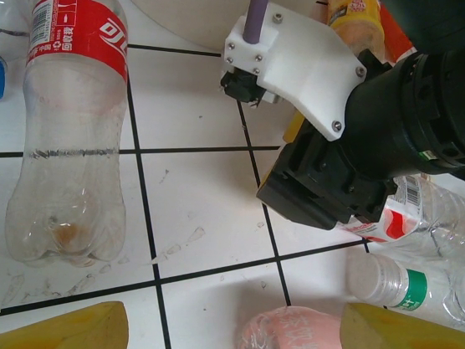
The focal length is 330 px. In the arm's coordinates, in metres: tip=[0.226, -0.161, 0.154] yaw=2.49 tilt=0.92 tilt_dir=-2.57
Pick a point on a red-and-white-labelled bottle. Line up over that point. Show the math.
Red-and-white-labelled bottle: pixel (397, 218)
Going straight down, the gripper lands at: (141, 324)
Error right in the image ≈ 0.181 m
Error up in the image ≈ 0.080 m
Image right, in the arm's axes = (cos(yaw), sin(yaw)) = (cos(2.49), sin(2.49)) = (-0.795, 0.606)
Image up, in the arm's axes = (-sin(yaw), cos(yaw)) = (-0.606, -0.795)
Move = error right · image right + error up · image up = 0.181 · (-0.795, 0.606) + 0.080 · (-0.606, -0.795) = (-0.192, 0.046) m
New position = tip + move = (0.226, -0.161) + (-0.192, 0.046) = (0.034, -0.115) m
Length of the move = √((-0.192)² + 0.046²) = 0.197 m
Lined up before the move (within 0.02 m)? 0.197 ≥ 0.02, so no
